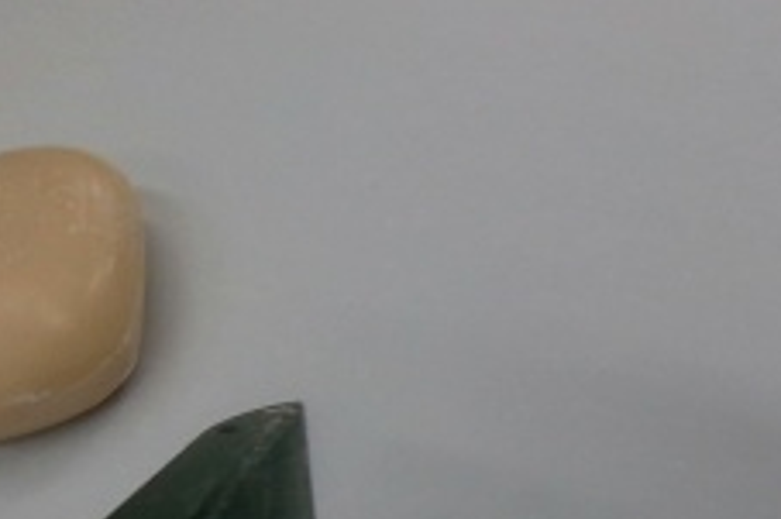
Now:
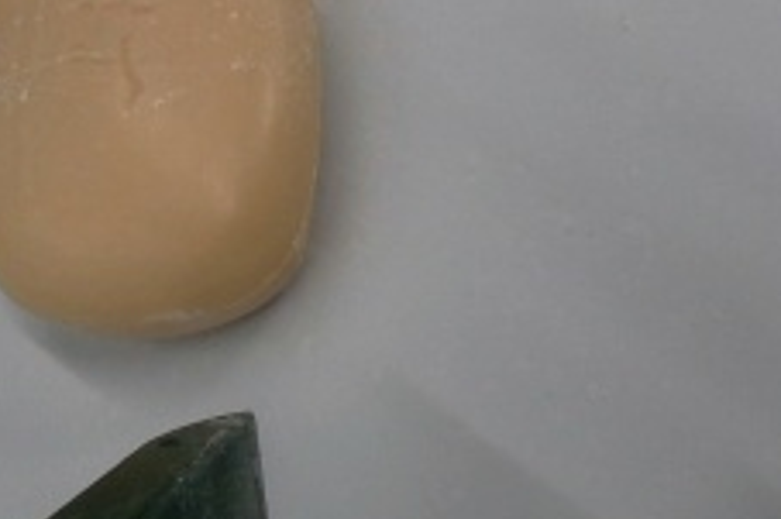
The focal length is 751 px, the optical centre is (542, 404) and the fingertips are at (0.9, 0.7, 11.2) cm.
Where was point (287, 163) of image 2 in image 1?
[113, 284]
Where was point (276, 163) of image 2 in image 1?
[104, 284]
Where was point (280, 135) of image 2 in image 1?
[107, 268]
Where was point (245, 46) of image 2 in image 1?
[80, 218]
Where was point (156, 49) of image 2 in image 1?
[11, 230]
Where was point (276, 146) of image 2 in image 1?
[104, 274]
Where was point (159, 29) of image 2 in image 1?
[14, 219]
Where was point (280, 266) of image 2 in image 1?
[114, 354]
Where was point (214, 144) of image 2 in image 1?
[54, 276]
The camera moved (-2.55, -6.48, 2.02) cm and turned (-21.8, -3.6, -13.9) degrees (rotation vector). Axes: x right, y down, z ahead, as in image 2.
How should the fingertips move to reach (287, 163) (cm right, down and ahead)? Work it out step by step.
In image 1: (113, 284)
Lens distortion: small
Corrected for the turn = (113, 284) rotated by (21.8, 3.6, 13.9) degrees = (189, -149)
Disparity in y = -149 - 163 = -312 px
Pixels from centre = -149 - 404 = -553 px
Depth = (focal length · move down - pixels from centre · move ahead) / disparity = (751 · (-6.48) - (-553) · 2.02) / (-312) = (-4866.48 - (-1117.06)) / (-312) = -3749.42 / (-312) = 12.0 cm
Right of the camera = (x - centre x) · depth / focal length = (287 - 542) · 12.0 / 751 = -4.1 cm
Down from the camera = (y - centre y) · depth / focal length = (163 - 404) · 12.0 / 751 = -3.9 cm
Offset = (right, down, depth) - fingertips = (-4.1, -3.9, 12.0) - (0.9, 0.7, 11.2) = (-5.0, -4.6, 0.8) cm
Between the fingers? no
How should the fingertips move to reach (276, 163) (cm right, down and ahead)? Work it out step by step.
In image 1: (104, 284)
Lens distortion: small
Corrected for the turn = (104, 284) rotated by (21.8, 3.6, 13.9) degrees = (179, -151)
Disparity in y = -151 - 163 = -314 px
Pixels from centre = -151 - 404 = -555 px
Depth = (focal length · move down - pixels from centre · move ahead) / disparity = (751 · (-6.48) - (-555) · 2.02) / (-314) = (-4866.48 - (-1121.1)) / (-314) = -3745.38 / (-314) = 11.9 cm
Right of the camera = (x - centre x) · depth / focal length = (276 - 542) · 11.9 / 751 = -4.2 cm
Down from the camera = (y - centre y) · depth / focal length = (163 - 404) · 11.9 / 751 = -3.8 cm
Offset = (right, down, depth) - fingertips = (-4.2, -3.8, 11.9) - (0.9, 0.7, 11.2) = (-5.1, -4.5, 0.7) cm
Between the fingers? no
